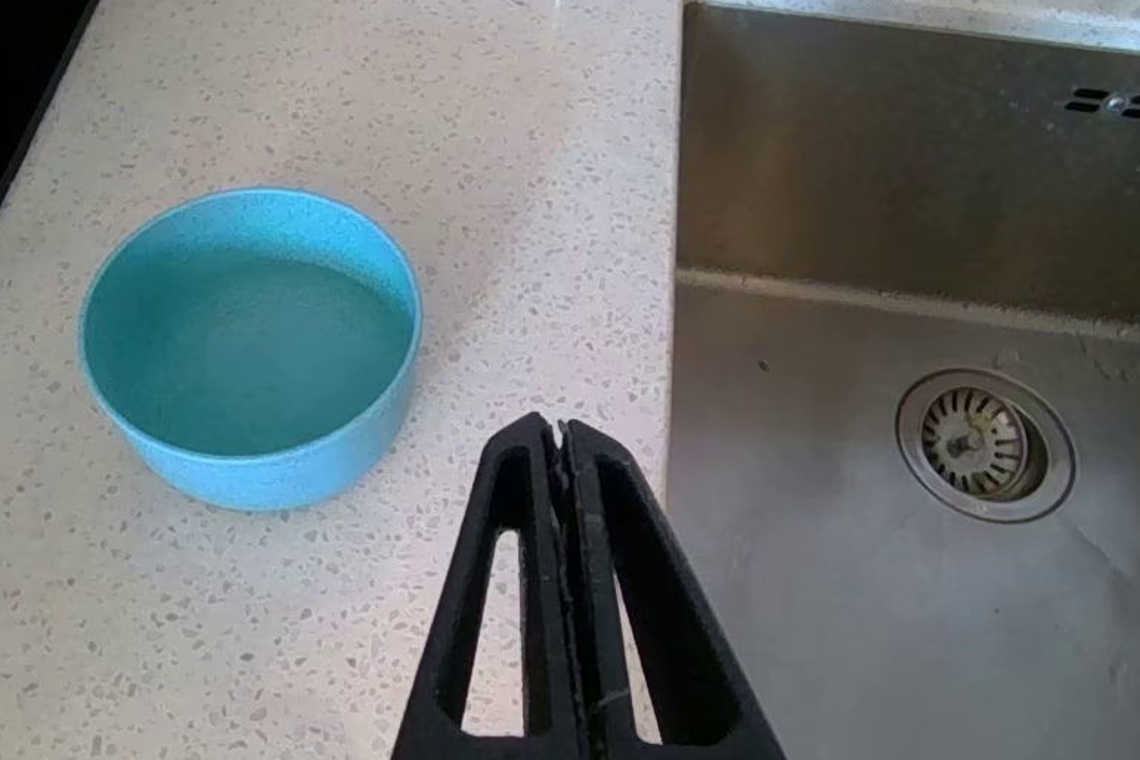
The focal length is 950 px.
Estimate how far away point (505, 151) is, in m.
0.440
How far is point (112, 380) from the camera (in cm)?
34.4
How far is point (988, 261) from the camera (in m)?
0.548
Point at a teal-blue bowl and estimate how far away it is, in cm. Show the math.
Location: (251, 346)
Edge pixels: (79, 349), (418, 349)
Size in the image = 418 − 79 = 339 px
True size ≈ 12.4 cm
Distance from the camera = focal length × true size ÷ size in the image = 950 × 12.4 ÷ 339 = 34.7 cm
